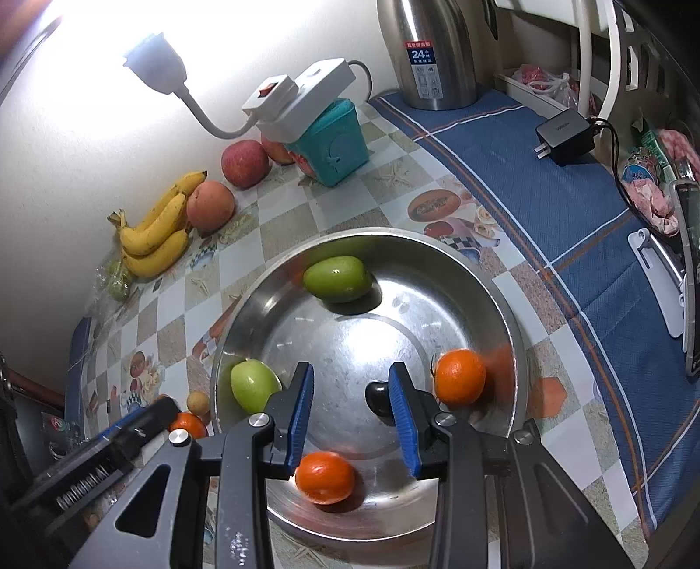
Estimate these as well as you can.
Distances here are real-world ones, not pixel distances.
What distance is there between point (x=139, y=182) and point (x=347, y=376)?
49.3 centimeters
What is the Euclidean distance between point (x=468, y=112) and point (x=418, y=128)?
8.7 centimeters
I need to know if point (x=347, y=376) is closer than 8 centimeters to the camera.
no
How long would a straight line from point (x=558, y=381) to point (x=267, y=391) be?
21.1 centimeters
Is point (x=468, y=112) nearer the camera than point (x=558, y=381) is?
no
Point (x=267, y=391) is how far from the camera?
18.3 centimeters
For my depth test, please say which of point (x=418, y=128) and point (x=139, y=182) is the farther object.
point (x=139, y=182)
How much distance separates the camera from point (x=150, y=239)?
31.8 centimeters
